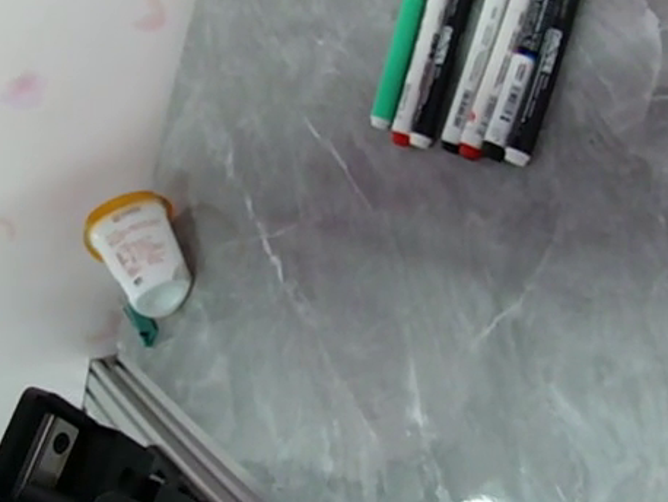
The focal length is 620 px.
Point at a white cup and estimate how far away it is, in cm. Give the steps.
Pixel: (130, 240)
Edge pixels: (120, 195), (154, 317)
Size in the image = sqrt((154 - 120)^2 + (317 - 195)^2) = 127 px
Real size ≈ 12.7 cm
Depth = focal length * real size / size in the image = 620 * 12.7 / 127 = 62.0 cm
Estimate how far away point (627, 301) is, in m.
0.262
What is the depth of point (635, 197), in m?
0.262
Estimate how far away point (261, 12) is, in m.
0.570
